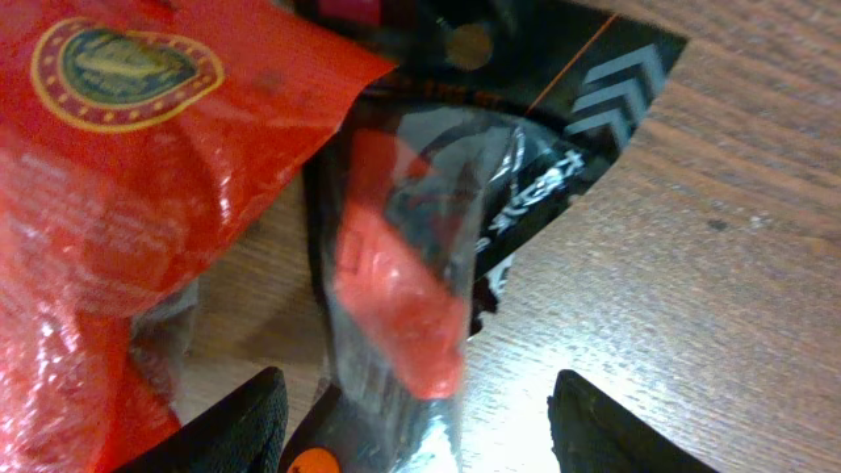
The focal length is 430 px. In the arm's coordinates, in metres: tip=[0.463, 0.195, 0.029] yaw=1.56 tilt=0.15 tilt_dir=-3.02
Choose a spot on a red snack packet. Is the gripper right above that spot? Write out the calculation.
Red snack packet: at (174, 103)
Where the gripper would land: (416, 386)
Gap right in the image ~ -0.043 m
Gap up in the image ~ 0.062 m
Image right, in the arm's axes = (cos(yaw), sin(yaw)) = (cos(1.56), sin(1.56)) = (0.011, 1.000)
Image up, in the arm's axes = (-sin(yaw), cos(yaw)) = (-1.000, 0.011)
Move = gap right * image right + gap up * image up = -0.043 * (0.011, 1.000) + 0.062 * (-1.000, 0.011) = (-0.062, -0.042) m
Goal = tip + move = (0.463, 0.195) + (-0.062, -0.042) = (0.401, 0.153) m
Distance to move = sqrt((-0.062)**2 + (-0.042)**2) = 0.075 m
Lined up (within 0.02 m)? 0.075 >= 0.02, so no
